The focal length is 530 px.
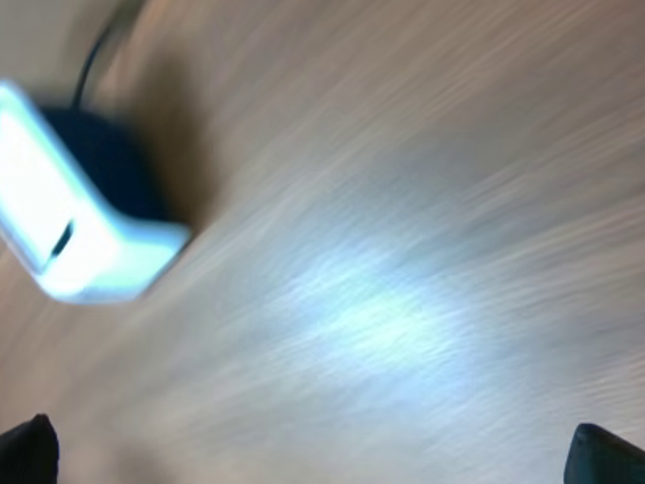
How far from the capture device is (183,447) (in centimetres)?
36.0

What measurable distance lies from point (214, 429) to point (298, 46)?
0.768ft

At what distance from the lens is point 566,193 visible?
0.584ft

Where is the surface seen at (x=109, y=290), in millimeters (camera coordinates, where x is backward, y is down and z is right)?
(-349, 33, -142)

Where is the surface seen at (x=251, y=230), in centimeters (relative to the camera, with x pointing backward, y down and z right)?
(-28.8, -0.6, -3.9)

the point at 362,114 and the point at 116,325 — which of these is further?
the point at 116,325

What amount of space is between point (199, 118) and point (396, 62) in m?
0.137

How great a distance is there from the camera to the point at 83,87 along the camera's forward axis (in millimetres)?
395

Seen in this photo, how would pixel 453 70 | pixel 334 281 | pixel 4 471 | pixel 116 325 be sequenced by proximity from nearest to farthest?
pixel 4 471 → pixel 453 70 → pixel 334 281 → pixel 116 325

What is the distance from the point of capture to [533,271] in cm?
18.7

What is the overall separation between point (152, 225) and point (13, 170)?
85mm

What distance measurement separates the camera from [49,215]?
11.86 inches

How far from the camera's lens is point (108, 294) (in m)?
0.354

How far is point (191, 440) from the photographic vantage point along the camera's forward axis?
1.155 feet

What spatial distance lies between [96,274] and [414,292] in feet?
0.651

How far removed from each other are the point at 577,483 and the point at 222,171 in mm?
246

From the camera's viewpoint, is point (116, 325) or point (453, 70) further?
point (116, 325)

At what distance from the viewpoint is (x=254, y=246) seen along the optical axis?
28.8cm

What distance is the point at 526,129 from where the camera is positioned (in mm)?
185

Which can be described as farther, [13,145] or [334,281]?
[13,145]

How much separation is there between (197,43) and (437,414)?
0.774 ft

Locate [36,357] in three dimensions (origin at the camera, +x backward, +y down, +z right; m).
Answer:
(-0.539, 0.120, -0.298)

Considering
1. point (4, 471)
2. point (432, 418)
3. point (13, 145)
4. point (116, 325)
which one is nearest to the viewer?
point (4, 471)
